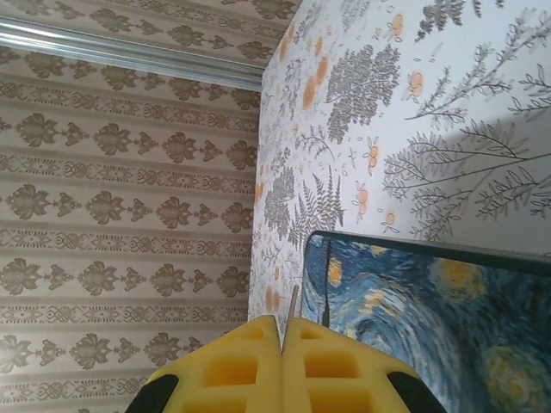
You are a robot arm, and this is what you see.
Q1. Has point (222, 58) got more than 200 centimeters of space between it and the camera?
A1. no

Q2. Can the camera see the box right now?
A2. yes

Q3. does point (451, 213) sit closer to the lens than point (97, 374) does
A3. yes

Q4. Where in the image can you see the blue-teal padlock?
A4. can't see any blue-teal padlock

